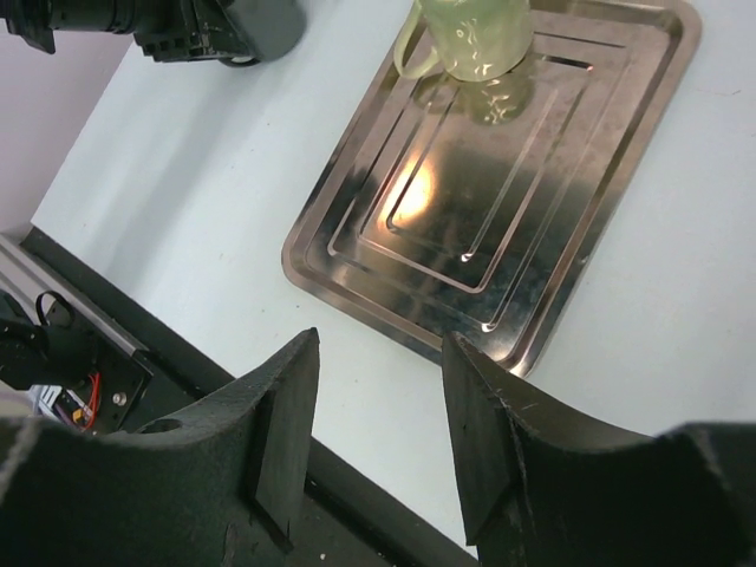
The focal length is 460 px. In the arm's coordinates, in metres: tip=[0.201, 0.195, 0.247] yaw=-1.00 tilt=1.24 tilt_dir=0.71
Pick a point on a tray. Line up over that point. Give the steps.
Tray: pixel (473, 295)
Where the gripper would land: (502, 395)
Gap right in the picture ≈ -0.017 m
Gap up in the picture ≈ 0.080 m
Picture right, in the arm's axes = (cos(yaw), sin(yaw)) = (cos(-1.00), sin(-1.00)) = (0.540, -0.841)
Picture up, in the arm's axes = (-sin(yaw), cos(yaw)) = (0.841, 0.540)
Move = gap right · picture right + gap up · picture up = -0.017 · (0.540, -0.841) + 0.080 · (0.841, 0.540) = (0.058, 0.057) m
New position = tip + move = (0.201, 0.195) + (0.058, 0.057) = (0.259, 0.252) m
Distance to move = √(0.058² + 0.057²) = 0.081 m
Lined up to begin with (within 0.02 m)? 0.081 ≥ 0.02, so no
